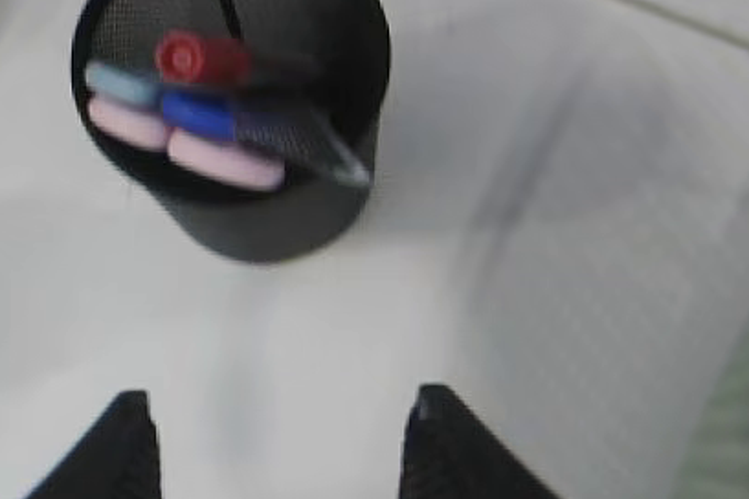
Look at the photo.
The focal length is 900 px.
remaining gripper advance to the pen holder at [234, 96] = 11.1 cm
sideways offset of the pen holder at [234, 96] from fingertips = 0.8 cm left
the pen holder at [234, 96] above/below tool axis (wrist cam) = 1.2 cm up
